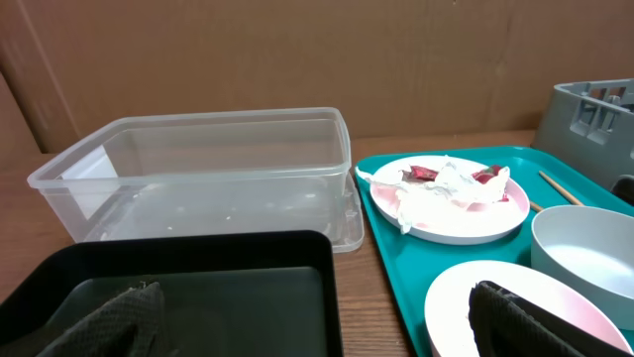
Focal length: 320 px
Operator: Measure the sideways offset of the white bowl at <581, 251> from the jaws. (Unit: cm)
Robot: It's 26.2 centimetres right.
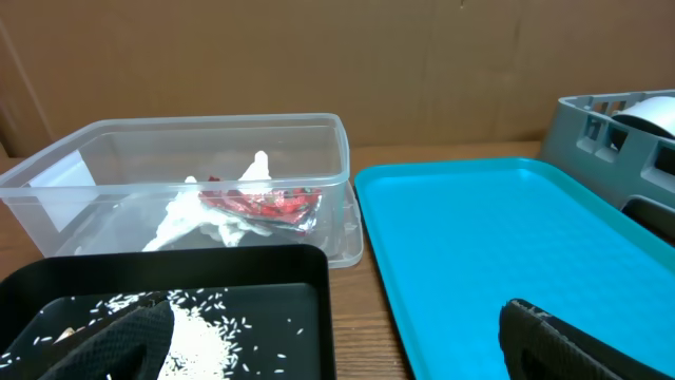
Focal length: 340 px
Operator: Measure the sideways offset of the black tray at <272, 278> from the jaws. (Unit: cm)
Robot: It's 6.3 centimetres left.
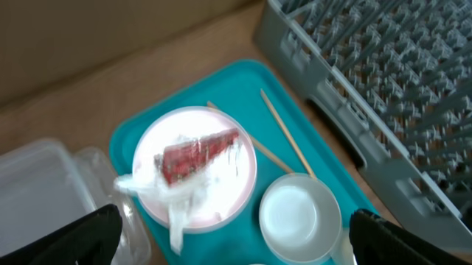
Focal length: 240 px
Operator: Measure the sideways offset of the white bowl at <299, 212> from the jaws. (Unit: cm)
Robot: It's 9.8 centimetres right.
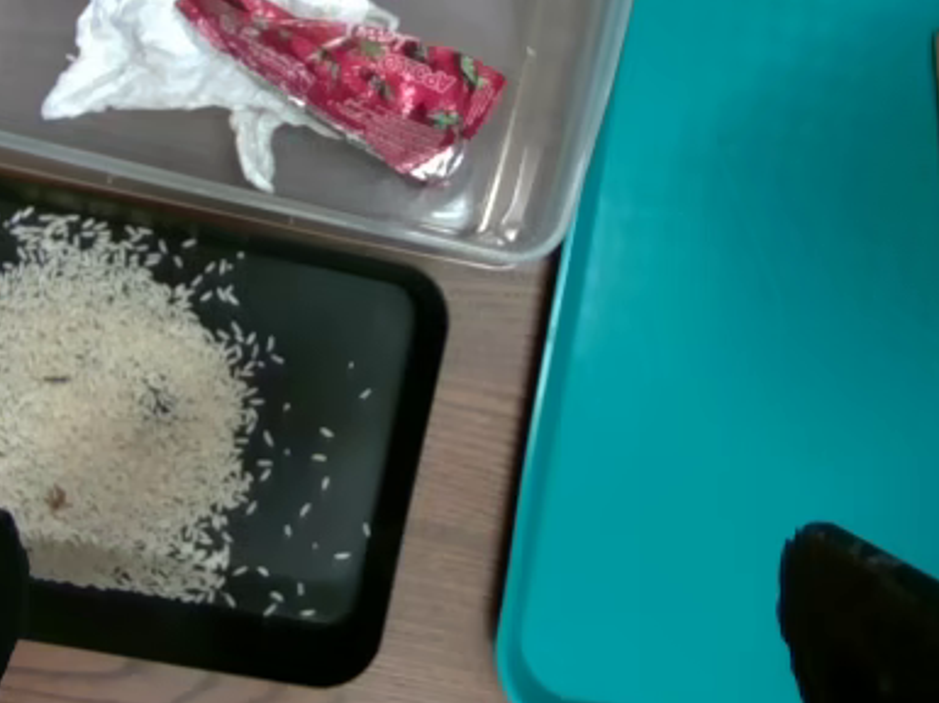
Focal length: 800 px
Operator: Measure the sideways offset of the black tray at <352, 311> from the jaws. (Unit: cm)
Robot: It's 2.6 centimetres left.
